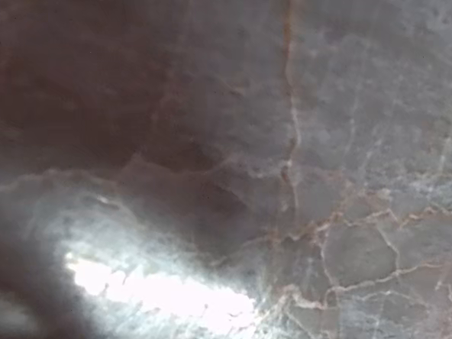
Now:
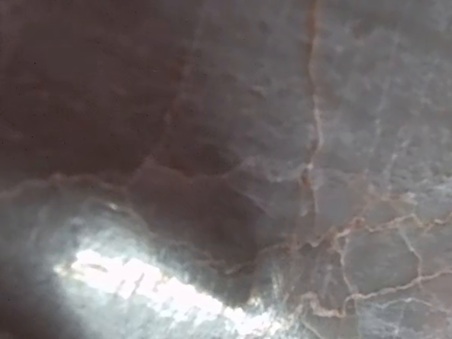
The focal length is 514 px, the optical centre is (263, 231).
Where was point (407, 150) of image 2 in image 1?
[381, 149]
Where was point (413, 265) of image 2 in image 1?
[391, 259]
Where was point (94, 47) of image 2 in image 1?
[85, 52]
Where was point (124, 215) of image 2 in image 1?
[114, 208]
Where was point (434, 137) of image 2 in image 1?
[407, 136]
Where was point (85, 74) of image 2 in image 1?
[77, 76]
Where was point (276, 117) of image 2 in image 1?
[256, 117]
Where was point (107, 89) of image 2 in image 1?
[97, 90]
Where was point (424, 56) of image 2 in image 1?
[394, 60]
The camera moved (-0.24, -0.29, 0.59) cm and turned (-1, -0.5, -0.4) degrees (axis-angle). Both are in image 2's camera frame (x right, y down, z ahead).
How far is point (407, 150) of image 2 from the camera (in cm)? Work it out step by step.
Match in image 1: (381, 149)
Lens distortion: small, but non-square pixels can throw off triangulation
Estimated depth ≈ 9.8 cm
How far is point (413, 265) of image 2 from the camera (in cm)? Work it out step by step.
Match in image 1: (391, 259)
Lens distortion: small
Without the rotation = (391, 259) rotated by (1, 0.5, 0.4) degrees = (396, 251)
Shift in x = 396 - 413 = -17 px
Pixels from centre = 396 - 263 = 133 px
Depth = (focal length · move right - pixels from centre · move ahead) / shift = (514 · (-0.24) - 133 · 0.59) / (-17) = (-123.36 - 78.47) / (-17) = -201.83 / (-17) = 11.9 cm
